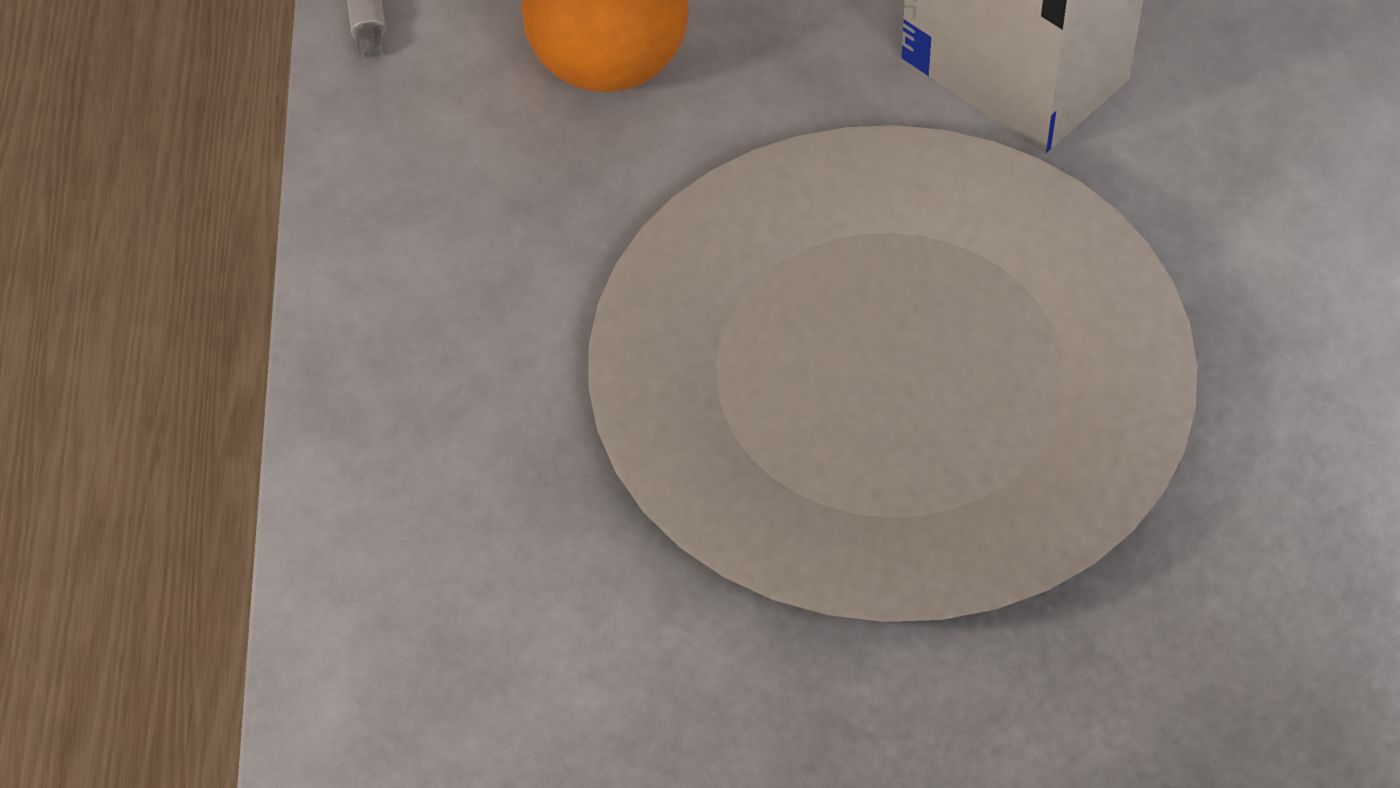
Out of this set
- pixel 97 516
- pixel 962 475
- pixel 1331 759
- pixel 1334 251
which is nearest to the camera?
pixel 1331 759

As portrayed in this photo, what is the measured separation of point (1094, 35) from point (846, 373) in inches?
7.78

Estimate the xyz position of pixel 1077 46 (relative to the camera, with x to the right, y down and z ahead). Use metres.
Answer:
(0.173, -0.159, 1.053)

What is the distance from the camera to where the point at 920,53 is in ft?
3.68

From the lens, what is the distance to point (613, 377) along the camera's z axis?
1.02m

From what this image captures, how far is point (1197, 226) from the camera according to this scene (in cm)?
107.3

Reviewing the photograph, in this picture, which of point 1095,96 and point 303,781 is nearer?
point 303,781

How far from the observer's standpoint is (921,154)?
1086 millimetres

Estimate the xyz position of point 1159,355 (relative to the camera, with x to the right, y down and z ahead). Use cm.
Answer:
(20.3, -1.7, 101.6)

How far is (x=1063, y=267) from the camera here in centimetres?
105.0

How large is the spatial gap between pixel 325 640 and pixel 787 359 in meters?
0.24

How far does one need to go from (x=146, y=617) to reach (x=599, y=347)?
0.81 m

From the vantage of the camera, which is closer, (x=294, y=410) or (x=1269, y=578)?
(x=1269, y=578)

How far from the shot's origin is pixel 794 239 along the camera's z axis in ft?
3.51

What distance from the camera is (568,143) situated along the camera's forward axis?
3.656 feet

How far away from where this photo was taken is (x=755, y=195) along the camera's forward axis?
107.7 centimetres

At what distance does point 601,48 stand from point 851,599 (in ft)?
0.98
